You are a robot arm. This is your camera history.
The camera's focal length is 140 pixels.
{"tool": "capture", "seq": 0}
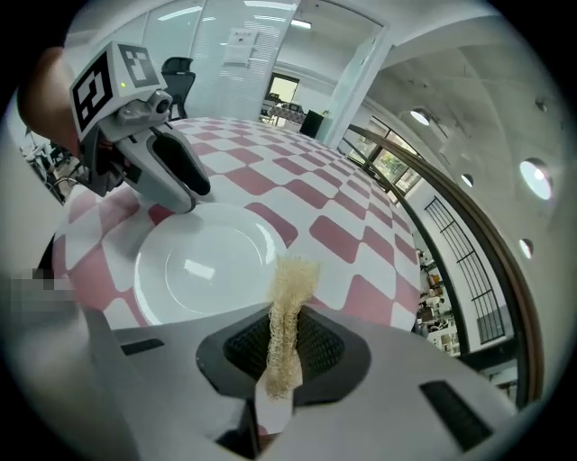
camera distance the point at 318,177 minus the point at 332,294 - 7.3 in
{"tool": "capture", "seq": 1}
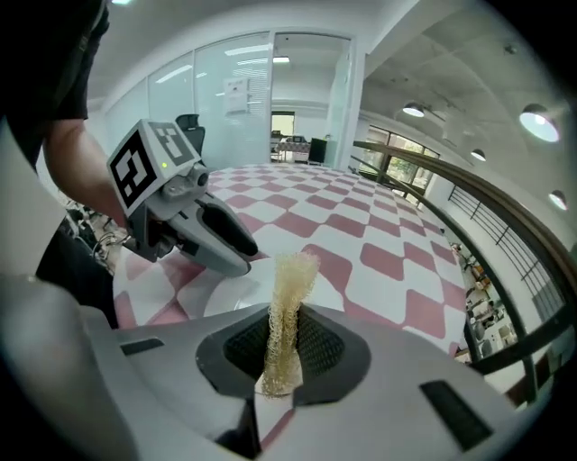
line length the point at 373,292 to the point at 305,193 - 13.4 in
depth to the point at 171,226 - 4.5 in
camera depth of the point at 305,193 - 16.6 in
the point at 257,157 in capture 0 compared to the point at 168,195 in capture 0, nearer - The point at 168,195 in capture 0
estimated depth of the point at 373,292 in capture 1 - 6.5 in
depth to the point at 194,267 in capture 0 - 4.5 in
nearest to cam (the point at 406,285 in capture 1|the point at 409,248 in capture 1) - The point at 406,285 in capture 1
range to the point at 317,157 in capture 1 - 109.4 in
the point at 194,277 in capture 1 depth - 6.7 in
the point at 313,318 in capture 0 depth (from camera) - 3.2 in
